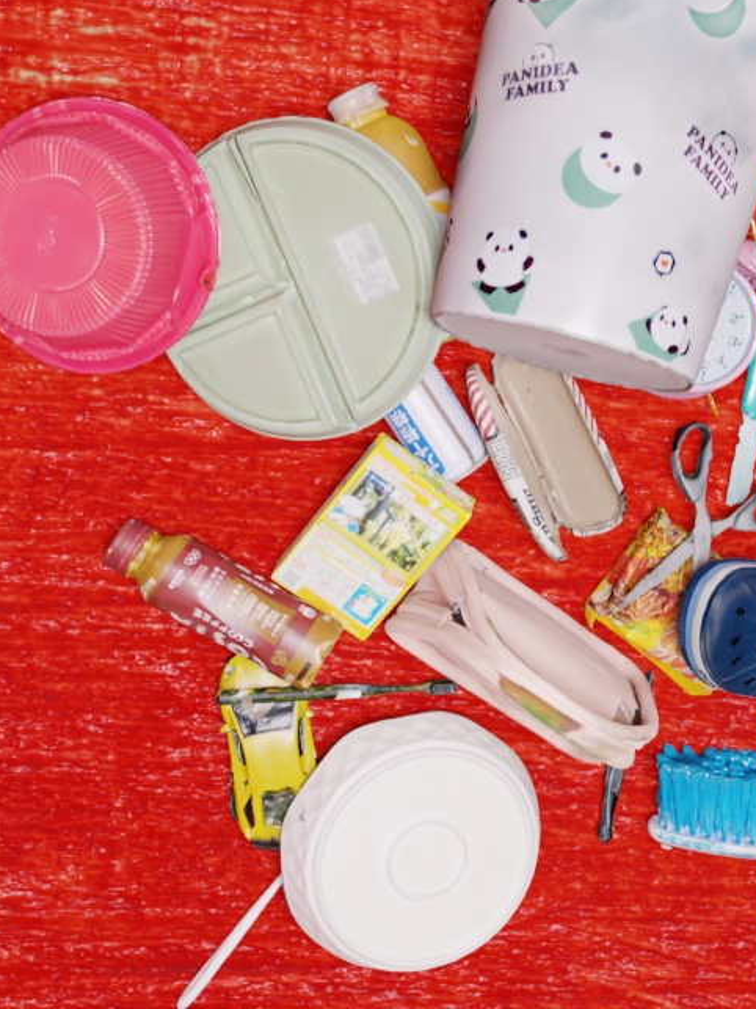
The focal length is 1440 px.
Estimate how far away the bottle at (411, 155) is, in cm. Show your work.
Edges: (330, 99), (448, 221)
Real size parallel to the image plane ≈ 12.3 cm
Size in pixels = √((448 - 330)² + (221 - 99)²) = 170 px
Depth = focal length × real size / size in pixels = 1440 × 12.3 / 170 = 104.2 cm
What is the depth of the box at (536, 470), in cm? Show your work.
Edges: (498, 355), (586, 536)
Real size parallel to the image plane ≈ 15.0 cm
Size in pixels = √((586 - 498)² + (536 - 355)²) = 201 px
Depth = focal length × real size / size in pixels = 1440 × 15.0 / 201 = 107.5 cm
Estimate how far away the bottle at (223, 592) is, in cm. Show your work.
Edges: (113, 537), (325, 658)
Real size parallel to the image plane ≈ 17.8 cm
Size in pixels = √((325 - 113)² + (658 - 537)²) = 244 px
Depth = focal length × real size / size in pixels = 1440 × 17.8 / 244 = 105.0 cm
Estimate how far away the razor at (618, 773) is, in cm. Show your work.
Edges: (644, 670), (598, 840)
Real size parallel to the image plane ≈ 13.9 cm
Size in pixels = √((644 - 598)² + (840 - 670)²) = 176 px
Depth = focal length × real size / size in pixels = 1440 × 13.9 / 176 = 113.7 cm
